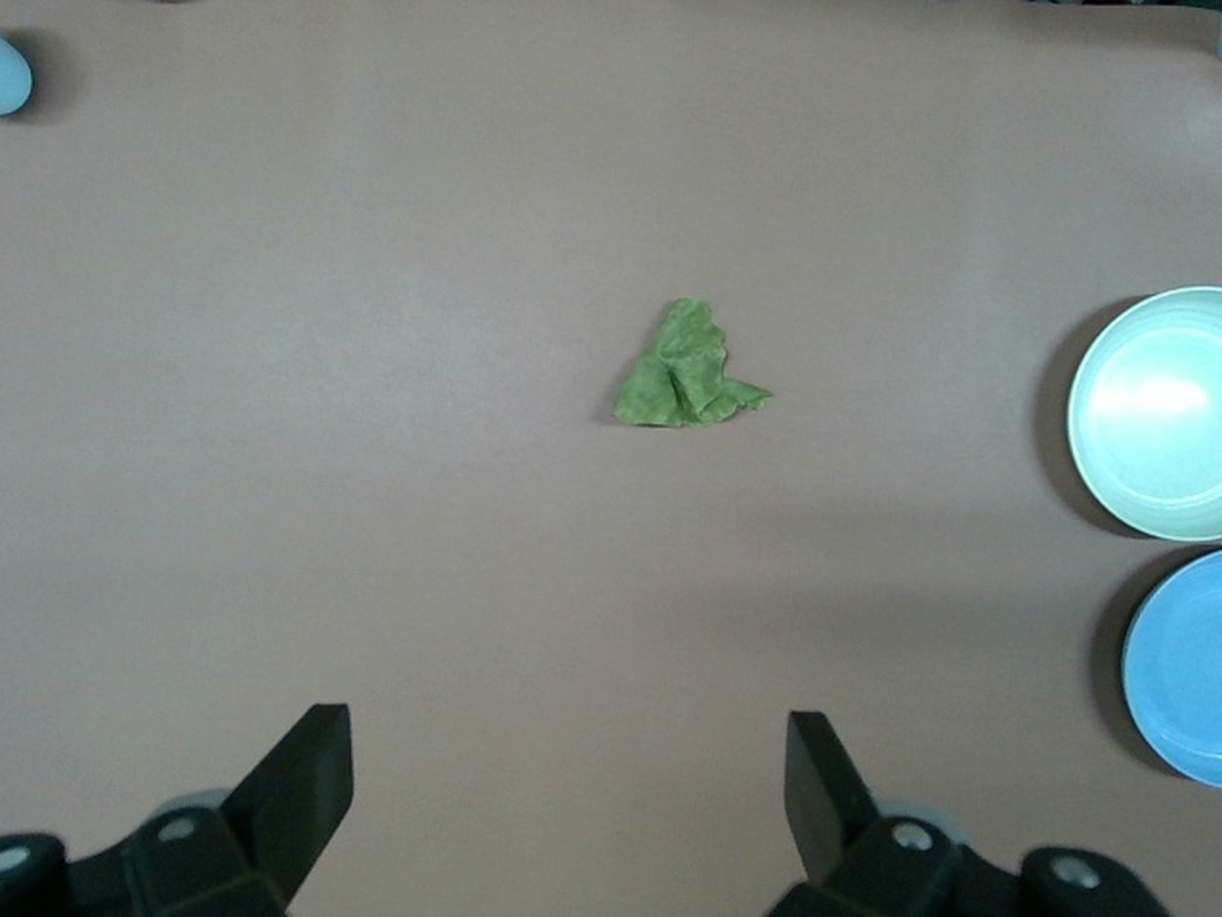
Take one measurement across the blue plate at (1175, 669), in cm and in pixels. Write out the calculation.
True span ≈ 15.2 cm
Opposite edges: (1171, 575), (1171, 767)
Apparent span = 767 - 575 = 192 px
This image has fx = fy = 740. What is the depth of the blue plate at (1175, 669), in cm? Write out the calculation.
Distance from the camera = focal length × true span / apparent span = 740 × 15.2 / 192 = 58.6 cm
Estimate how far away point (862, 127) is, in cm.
58.9
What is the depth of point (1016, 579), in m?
0.599
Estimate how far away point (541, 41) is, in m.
0.590
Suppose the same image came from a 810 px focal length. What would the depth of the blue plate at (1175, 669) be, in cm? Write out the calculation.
Distance from the camera = focal length × true span / apparent span = 810 × 15.2 / 192 = 64.1 cm
